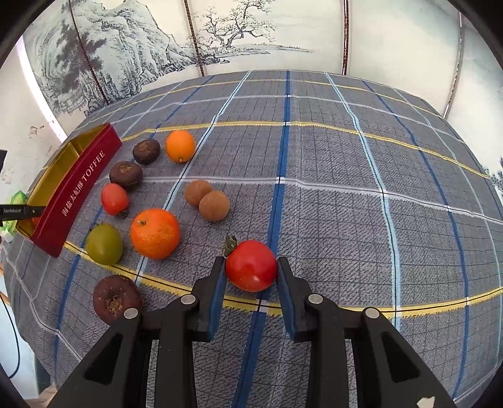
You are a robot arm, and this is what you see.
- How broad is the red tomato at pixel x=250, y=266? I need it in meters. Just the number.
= 0.029
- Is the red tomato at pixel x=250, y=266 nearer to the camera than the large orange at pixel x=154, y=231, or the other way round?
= red tomato
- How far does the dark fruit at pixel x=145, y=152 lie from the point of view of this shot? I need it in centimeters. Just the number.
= 21.0
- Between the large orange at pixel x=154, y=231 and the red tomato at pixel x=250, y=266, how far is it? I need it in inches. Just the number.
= 2.9
